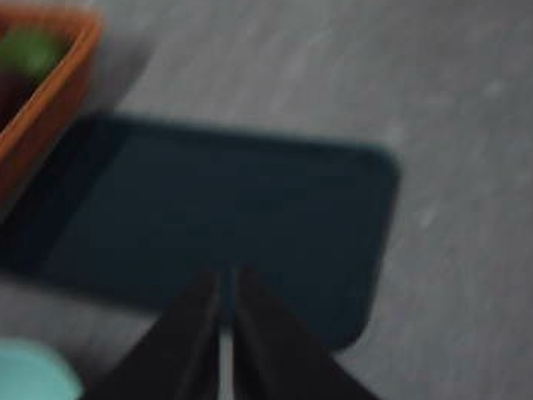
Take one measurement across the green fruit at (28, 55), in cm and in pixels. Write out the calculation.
Physical span ~ 3.9 cm
Endpoints: (22, 75), (36, 30)
Span in the image = sqrt((36 - 22)**2 + (75 - 30)**2) = 47 px
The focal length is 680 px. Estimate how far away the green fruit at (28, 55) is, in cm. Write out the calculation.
Distance from the camera = focal length * physical span / span in the image = 680 * 3.9 / 47 = 56.4 cm
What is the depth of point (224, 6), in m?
0.658
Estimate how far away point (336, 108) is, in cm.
53.1
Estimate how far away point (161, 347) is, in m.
0.091
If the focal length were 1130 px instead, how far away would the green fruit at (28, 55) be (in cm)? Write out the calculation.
Distance from the camera = focal length * physical span / span in the image = 1130 * 3.9 / 47 = 93.8 cm
